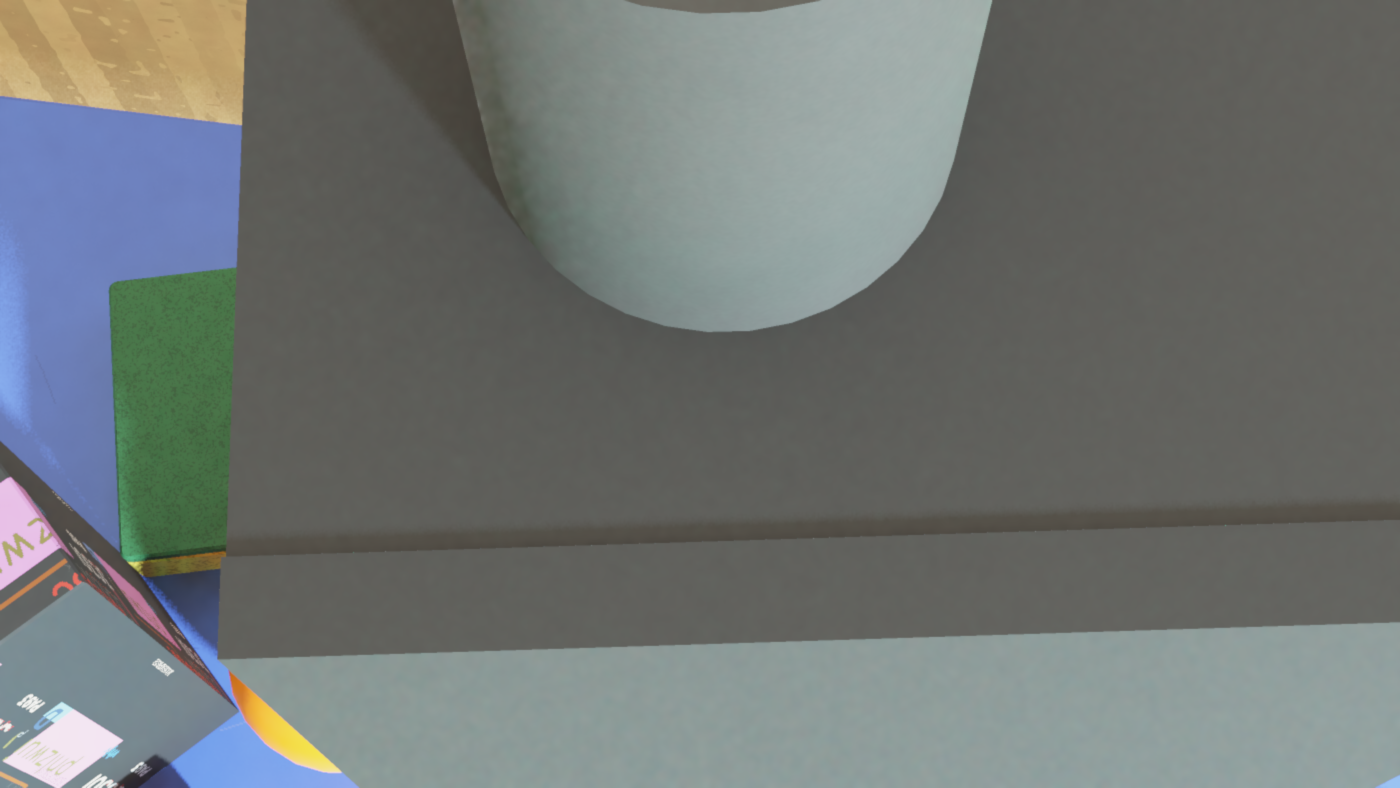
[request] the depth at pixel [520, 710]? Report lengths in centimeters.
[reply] 31.1 cm.
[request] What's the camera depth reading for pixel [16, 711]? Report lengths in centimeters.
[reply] 64.0 cm.
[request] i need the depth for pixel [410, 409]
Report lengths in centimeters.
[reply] 28.2 cm.
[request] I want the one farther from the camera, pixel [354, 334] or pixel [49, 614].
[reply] Pixel [49, 614].
